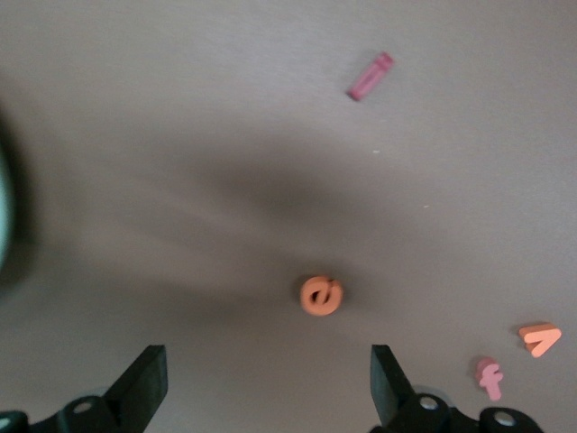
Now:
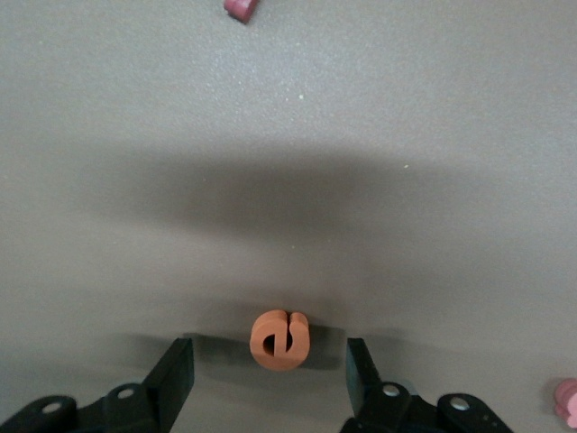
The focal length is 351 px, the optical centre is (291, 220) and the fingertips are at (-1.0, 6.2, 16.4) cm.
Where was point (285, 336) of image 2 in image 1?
[326, 293]
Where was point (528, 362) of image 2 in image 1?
[467, 341]
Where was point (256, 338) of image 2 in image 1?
[307, 292]
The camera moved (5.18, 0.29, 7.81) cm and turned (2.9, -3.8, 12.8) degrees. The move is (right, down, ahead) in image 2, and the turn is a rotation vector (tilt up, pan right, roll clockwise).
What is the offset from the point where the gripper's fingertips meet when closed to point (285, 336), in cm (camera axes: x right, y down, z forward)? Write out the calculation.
Match in image 1: (326, 293)
Lens distortion: small
With the camera's turn undone = (326, 293) rotated by (-2.9, 3.8, -12.8) degrees = (368, 300)
Disparity in x = 368 - 285 = 83 px
Pixels from centre = 368 - 291 = 77 px
Depth = (focal length × move right - pixels from centre × move ahead) / disparity = (351 × 5.18 - 77 × 7.81) / 83 = (1818.18 - 601.37) / 83 = 1216.81 / 83 = 14.7 cm
Right of the camera = (x - centre x) × depth / focal length = (285 - 291) × 14.7 / 351 = -0.3 cm
Down from the camera = (y - centre y) × depth / focal length = (336 - 220) × 14.7 / 351 = 4.9 cm
From the fingertips = (right, down, depth) - fingertips = (-0.3, 4.9, 14.7) - (-1.0, 6.2, 16.4) = (0.7, -1.3, -1.7) cm
Between the fingers? maybe
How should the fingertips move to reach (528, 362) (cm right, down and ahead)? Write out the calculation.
Match in image 1: (467, 341)
Lens distortion: small
With the camera's turn undone = (467, 341) rotated by (-2.9, 3.8, -12.8) degrees = (526, 319)
Disparity in y = 319 - 362 = -43 px
Pixels from centre = 319 - 220 = 99 px
Depth = (focal length × move down - pixels from centre × move ahead) / disparity = (351 × 0.29 - 99 × 7.81) / (-43) = (101.79 - 773.19) / (-43) = -671.4 / (-43) = 15.6 cm
Right of the camera ≈ 10.7 cm
Down from the camera ≈ 6.4 cm
From the fingertips = (right, down, depth) - fingertips = (10.7, 6.4, 15.6) - (-1.0, 6.2, 16.4) = (11.7, 0.2, -0.8) cm
Between the fingers? no
